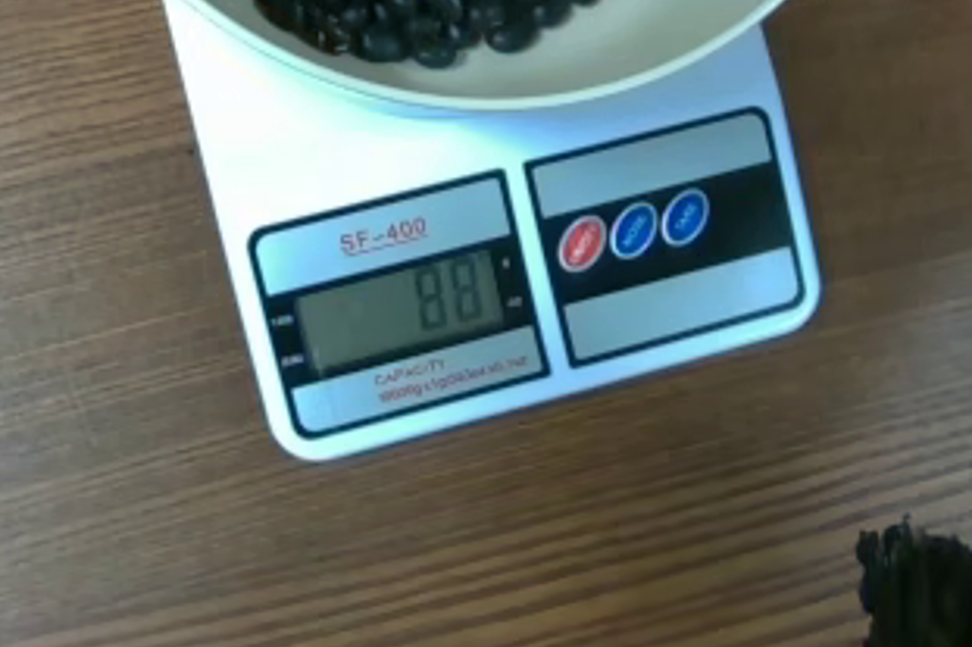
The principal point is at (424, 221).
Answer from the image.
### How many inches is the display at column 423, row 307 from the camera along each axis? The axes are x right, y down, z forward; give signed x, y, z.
(0.0, 0.9, 10.3)

